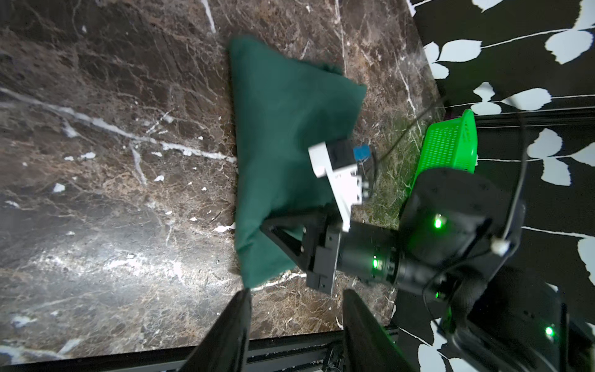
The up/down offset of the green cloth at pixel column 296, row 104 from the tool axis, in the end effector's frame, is 4.8 cm up.
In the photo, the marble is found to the left of the gripper.
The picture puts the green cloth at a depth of 28.0 cm.
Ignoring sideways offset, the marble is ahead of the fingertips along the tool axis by 7.8 cm.
